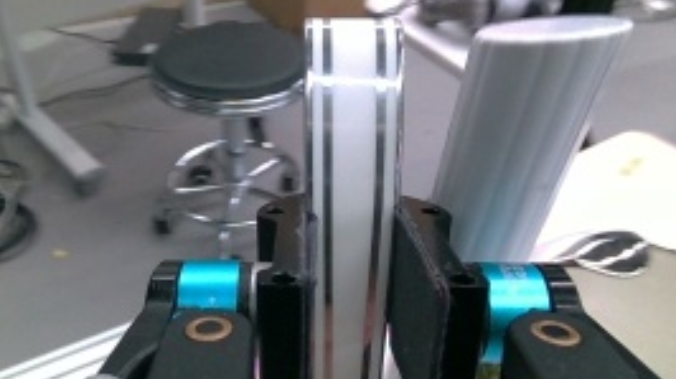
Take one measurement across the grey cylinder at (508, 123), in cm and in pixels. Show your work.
Real size ~ 2.0 cm
Edges: (457, 101), (576, 153)
Size in pixels = sqrt((576 - 457)**2 + (153 - 101)**2) = 130 px
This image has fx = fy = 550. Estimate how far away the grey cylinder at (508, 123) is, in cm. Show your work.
Distance from the camera = focal length * real size / size in pixels = 550 * 2.0 / 130 = 8.5 cm
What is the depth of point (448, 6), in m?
2.09
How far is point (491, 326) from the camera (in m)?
0.07
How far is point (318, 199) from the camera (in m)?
0.08
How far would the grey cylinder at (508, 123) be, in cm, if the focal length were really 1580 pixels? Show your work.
Distance from the camera = focal length * real size / size in pixels = 1580 * 2.0 / 130 = 24.3 cm
